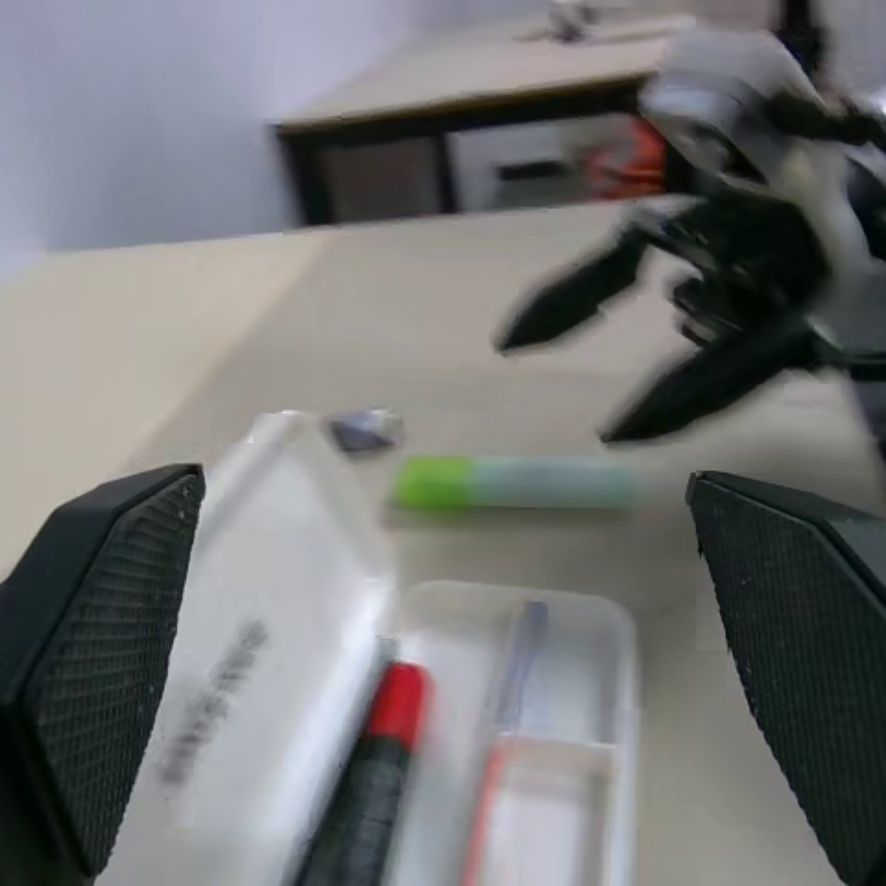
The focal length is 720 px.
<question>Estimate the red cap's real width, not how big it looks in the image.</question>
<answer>I'd put it at 1.6 centimetres.</answer>
